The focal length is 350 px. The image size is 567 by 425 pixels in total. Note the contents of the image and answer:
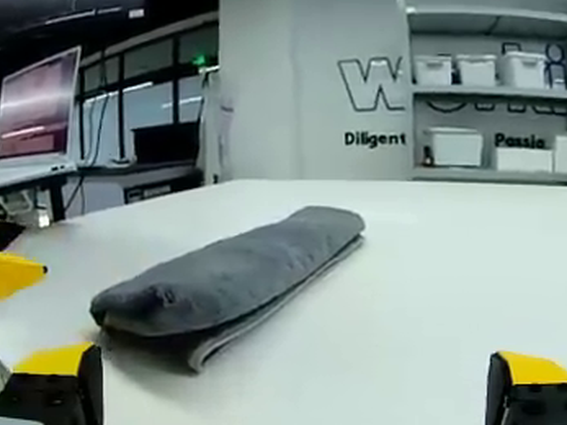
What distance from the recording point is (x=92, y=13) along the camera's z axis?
546 millimetres

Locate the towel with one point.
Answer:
(227, 280)

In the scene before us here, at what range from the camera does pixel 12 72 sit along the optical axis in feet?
2.085

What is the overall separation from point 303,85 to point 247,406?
3051mm

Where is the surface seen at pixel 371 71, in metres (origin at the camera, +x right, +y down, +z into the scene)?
(0.755, -1.207, 2.711)

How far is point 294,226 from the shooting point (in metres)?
0.412

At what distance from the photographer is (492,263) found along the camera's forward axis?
13.96 inches

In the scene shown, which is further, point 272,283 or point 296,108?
point 296,108

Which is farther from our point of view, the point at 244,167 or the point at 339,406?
the point at 244,167

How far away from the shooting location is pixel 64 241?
53.2cm

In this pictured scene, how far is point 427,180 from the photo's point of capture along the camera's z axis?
7.806 ft

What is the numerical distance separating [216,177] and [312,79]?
1217 millimetres

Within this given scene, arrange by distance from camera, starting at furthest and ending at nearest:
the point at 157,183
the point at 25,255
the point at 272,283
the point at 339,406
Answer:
1. the point at 157,183
2. the point at 25,255
3. the point at 272,283
4. the point at 339,406

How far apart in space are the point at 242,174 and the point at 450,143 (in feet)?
5.851

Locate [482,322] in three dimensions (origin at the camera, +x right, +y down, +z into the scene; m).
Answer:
(0.160, 0.091, 0.236)

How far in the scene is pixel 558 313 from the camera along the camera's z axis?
0.222 m

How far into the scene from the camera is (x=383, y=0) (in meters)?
2.537

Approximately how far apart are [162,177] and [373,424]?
2637 millimetres
